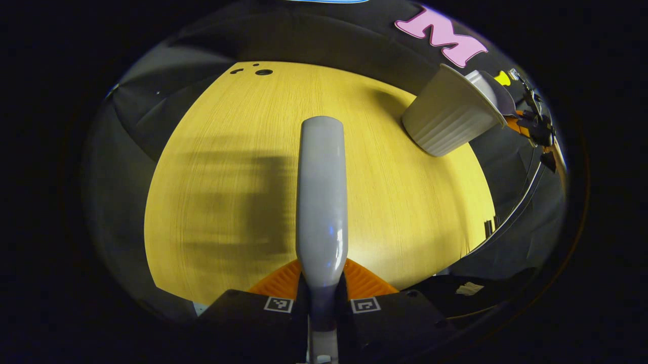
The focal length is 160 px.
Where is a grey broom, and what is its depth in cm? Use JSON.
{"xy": [322, 202], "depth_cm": 10.2}
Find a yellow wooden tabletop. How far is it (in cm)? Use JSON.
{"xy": [404, 217], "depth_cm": 23.2}
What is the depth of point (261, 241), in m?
0.166
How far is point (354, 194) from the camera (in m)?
0.222
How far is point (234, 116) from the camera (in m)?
0.217
